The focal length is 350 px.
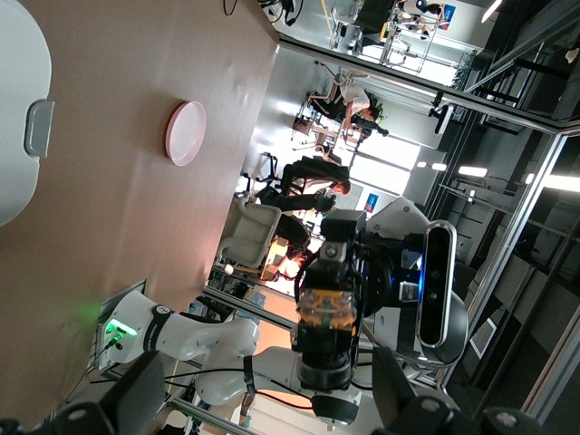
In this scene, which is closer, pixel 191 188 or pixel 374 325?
pixel 374 325

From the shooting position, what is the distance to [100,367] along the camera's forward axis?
0.96 meters

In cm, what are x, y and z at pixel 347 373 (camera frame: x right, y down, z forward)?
(5.1, 14.5, 33.2)

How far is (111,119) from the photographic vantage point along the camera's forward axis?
69.9 cm

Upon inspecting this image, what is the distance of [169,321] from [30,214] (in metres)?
0.47

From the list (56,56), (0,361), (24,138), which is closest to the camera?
(24,138)

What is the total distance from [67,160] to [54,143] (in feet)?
0.15

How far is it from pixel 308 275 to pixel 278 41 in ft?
4.54

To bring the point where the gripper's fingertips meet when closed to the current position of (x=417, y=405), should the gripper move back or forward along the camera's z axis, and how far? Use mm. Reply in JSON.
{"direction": "back", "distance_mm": 60}

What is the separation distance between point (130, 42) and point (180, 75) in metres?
0.20

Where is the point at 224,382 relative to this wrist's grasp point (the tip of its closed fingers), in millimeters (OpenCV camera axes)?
(-146, 305, 629)

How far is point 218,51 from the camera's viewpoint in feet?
3.31

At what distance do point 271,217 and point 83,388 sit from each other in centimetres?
152.5

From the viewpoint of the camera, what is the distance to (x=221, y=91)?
112.0 cm

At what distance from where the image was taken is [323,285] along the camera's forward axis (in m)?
0.31

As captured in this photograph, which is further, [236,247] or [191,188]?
[236,247]

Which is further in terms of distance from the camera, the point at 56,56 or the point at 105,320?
the point at 105,320

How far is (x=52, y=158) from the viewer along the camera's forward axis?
1.944ft

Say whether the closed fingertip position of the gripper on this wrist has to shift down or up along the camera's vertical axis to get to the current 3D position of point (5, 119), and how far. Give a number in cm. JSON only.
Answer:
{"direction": "up", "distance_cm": 16.2}

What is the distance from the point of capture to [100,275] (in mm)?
847

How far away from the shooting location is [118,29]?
63.4cm

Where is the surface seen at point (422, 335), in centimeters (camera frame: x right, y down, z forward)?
(11.9, 10.5, 32.2)

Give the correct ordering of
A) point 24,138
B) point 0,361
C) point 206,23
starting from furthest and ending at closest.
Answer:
point 206,23 → point 0,361 → point 24,138

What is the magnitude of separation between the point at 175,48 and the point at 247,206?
157.4 cm

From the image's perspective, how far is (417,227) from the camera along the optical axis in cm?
35.9

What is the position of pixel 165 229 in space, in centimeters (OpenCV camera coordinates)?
(-39.8, 2.6, 109.1)

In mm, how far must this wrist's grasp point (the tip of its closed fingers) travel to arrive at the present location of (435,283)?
201
